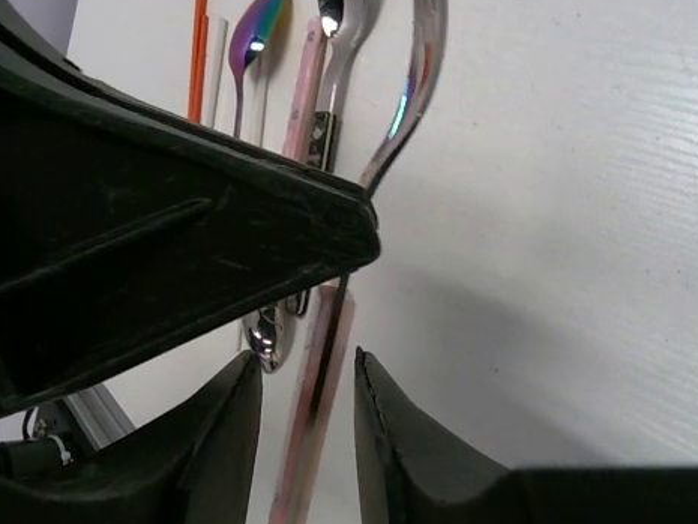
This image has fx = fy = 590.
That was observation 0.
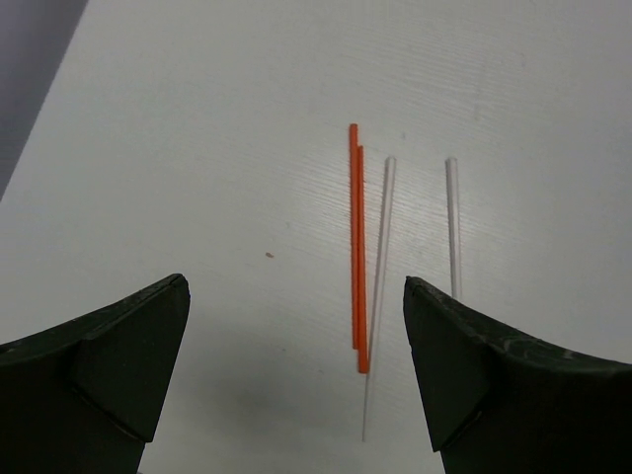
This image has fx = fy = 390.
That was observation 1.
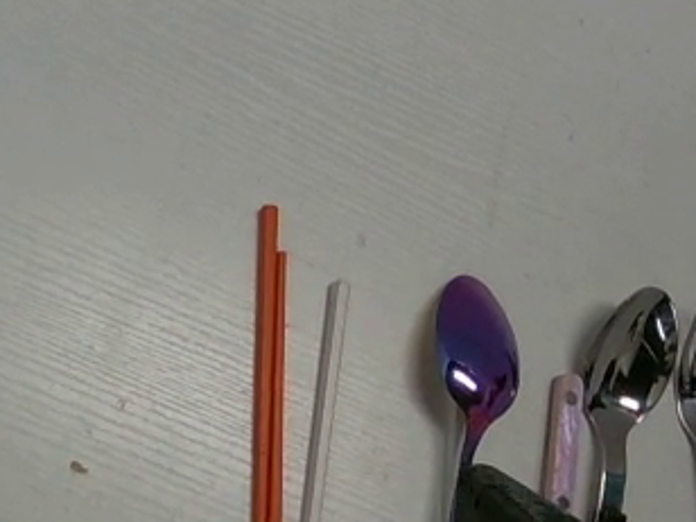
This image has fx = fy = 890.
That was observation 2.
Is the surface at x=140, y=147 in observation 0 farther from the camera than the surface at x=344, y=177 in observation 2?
No.
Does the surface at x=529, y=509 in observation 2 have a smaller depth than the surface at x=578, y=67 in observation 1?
Yes.
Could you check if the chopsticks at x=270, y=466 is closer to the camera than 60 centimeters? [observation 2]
Yes.
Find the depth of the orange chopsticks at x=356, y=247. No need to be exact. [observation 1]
About 32 centimeters.
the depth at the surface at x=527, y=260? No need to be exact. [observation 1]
About 31 centimeters.
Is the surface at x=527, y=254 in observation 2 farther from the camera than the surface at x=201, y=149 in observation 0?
Yes.
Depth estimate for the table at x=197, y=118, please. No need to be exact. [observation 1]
About 34 centimeters.
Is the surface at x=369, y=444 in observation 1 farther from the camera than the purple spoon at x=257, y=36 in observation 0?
No.
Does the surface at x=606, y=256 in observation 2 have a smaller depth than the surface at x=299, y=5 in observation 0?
No.
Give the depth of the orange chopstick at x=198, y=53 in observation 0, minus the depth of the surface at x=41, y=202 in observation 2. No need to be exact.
10 centimeters.
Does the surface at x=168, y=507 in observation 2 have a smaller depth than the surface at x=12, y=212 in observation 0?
No.
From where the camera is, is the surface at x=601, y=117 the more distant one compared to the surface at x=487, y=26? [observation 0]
No.
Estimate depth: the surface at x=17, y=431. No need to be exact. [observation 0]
About 63 centimeters.
